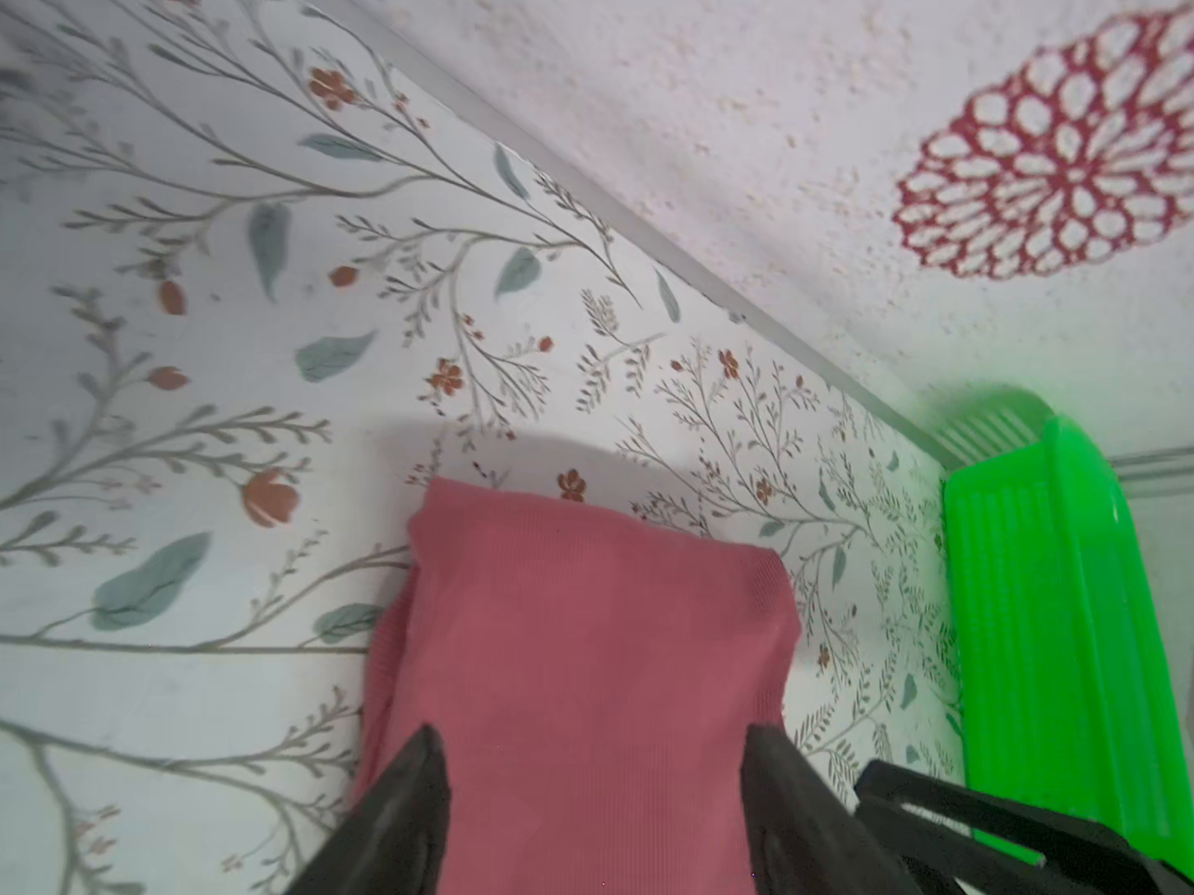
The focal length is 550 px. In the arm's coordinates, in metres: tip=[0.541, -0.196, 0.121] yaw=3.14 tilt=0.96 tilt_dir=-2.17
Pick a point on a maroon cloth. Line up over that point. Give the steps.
Maroon cloth: pixel (585, 640)
Going straight down, the gripper lands at: (419, 694)
Error right in the image ≈ 0.057 m
Error up in the image ≈ 0.012 m
Image right, in the arm's axes = (cos(yaw), sin(yaw)) = (cos(3.14), sin(3.14)) = (-1.000, 0.002)
Image up, in the arm's axes = (-sin(yaw), cos(yaw)) = (-0.002, -1.000)
Move = error right × image right + error up × image up = 0.057 × (-1.000, 0.002) + 0.012 × (-0.002, -1.000) = (-0.057, -0.012) m
Target = tip + move = (0.541, -0.196) + (-0.057, -0.012) = (0.484, -0.208) m
Length of the move = √((-0.057)² + (-0.012)²) = 0.058 m
Already lined up (within 0.02 m)? 0.058 ≥ 0.02, so no
